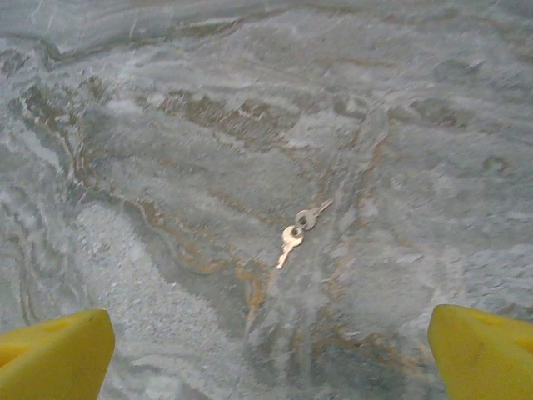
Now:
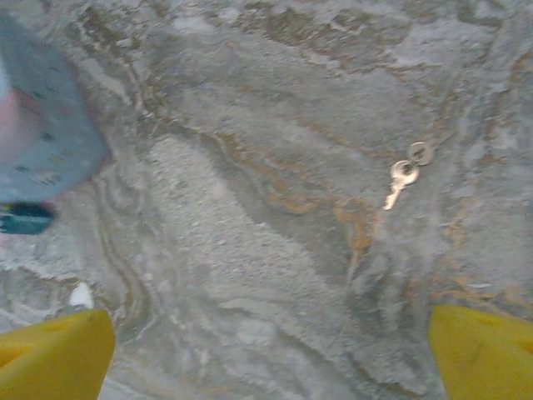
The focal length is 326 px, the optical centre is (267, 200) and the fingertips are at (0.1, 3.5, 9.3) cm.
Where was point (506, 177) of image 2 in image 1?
[371, 239]
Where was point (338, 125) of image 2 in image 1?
[241, 195]
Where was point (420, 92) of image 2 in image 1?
[306, 169]
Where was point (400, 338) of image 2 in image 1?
[289, 386]
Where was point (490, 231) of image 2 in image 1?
[360, 285]
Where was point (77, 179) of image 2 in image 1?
[4, 243]
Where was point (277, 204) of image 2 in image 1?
[188, 265]
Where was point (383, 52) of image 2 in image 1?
[278, 135]
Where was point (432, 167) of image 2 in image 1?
[315, 231]
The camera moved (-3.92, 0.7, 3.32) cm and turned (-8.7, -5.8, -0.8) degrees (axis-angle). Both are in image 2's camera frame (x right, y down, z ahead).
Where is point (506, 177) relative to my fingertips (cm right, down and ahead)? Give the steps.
Same point in image 1: (371, 239)
Lens distortion: small
Without the rotation = (371, 239) rotated by (8.7, 5.8, 0.8) degrees = (408, 192)
Parallax in x = 408 − 506 = -98 px
Pixels from centre = 408 − 267 = 141 px
Depth = (focal length × move right − pixels from centre × move ahead) ÷ parallax = (326 × (-3.92) − 141 × 3.32) ÷ (-98) = (-1277.92 − 468.12) ÷ (-98) = -1746.04 ÷ (-98) = 17.8 cm
Right of the camera ≈ 13.2 cm
Down from the camera ≈ -1.3 cm
From the fingertips = (right, down, depth) − fingertips = (13.2, -1.3, 17.8) − (0.1, 3.5, 9.3) = (13.1, -4.8, 8.5) cm
If I closed now, would that point be between the fingertips? no
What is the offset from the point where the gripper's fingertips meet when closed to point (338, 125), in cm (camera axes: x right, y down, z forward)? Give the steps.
Same point in image 1: (241, 195)
Lens distortion: small
Without the rotation = (241, 195) rotated by (8.7, 5.8, 0.8) degrees = (274, 145)
Parallax in x = 274 − 338 = -64 px
Pixels from centre = 274 − 267 = 7 px
Depth = (focal length × move right − pixels from centre × move ahead) ÷ parallax = (326 × (-3.92) − 7 × 3.32) ÷ (-64) = (-1277.92 − 23.24) ÷ (-64) = -1301.16 ÷ (-64) = 20.3 cm
Right of the camera = (x − centre x) × depth ÷ focal length = (338 − 267) × 20.3 ÷ 326 = 4.4 cm
Down from the camera = (y − centre y) × depth ÷ focal length = (125 − 200) × 20.3 ÷ 326 = -4.7 cm
From the fingertips = (right, down, depth) − fingertips = (4.4, -4.7, 20.3) − (0.1, 3.5, 9.3) = (4.3, -8.2, 11.0) cm
If I closed now, would that point be between the fingertips? no
